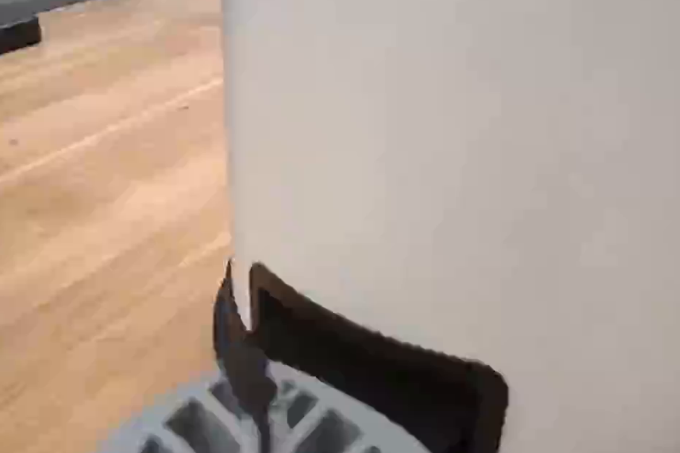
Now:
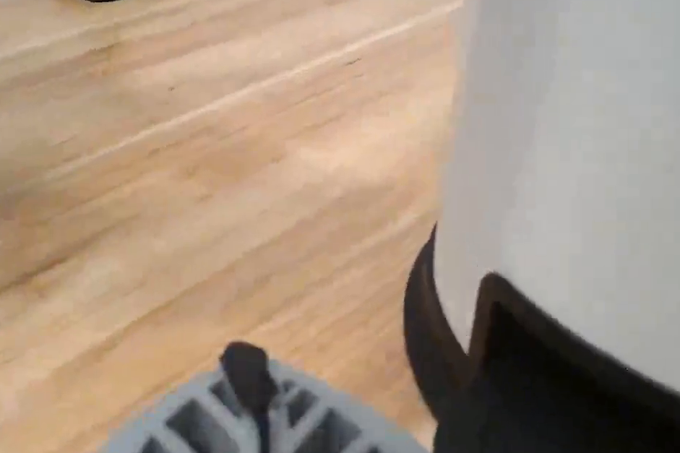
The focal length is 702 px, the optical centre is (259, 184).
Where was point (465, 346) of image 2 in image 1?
[248, 329]
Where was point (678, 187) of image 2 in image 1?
[356, 166]
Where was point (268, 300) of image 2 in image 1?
[96, 317]
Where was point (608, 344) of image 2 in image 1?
[339, 305]
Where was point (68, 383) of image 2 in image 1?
out of view
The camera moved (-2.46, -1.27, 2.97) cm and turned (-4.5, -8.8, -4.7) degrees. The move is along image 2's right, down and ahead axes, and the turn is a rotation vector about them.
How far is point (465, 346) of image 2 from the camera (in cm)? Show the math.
Same point in image 1: (248, 329)
Lens distortion: small
Without the rotation = (248, 329) rotated by (4.5, 8.8, 4.7) degrees = (346, 276)
Disparity in x = 346 − 465 = -119 px
Pixels from centre = 346 − 259 = 87 px
Depth = (focal length × move right − pixels from centre × move ahead) / disparity = (702 × (-2.46) − 87 × 2.97) / (-119) = (-1726.92 − 258.39) / (-119) = -1985.31 / (-119) = 16.7 cm
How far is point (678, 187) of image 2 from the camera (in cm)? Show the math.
Same point in image 1: (356, 166)
Lens distortion: too large to triangulate
Depth ≈ 10.6 cm
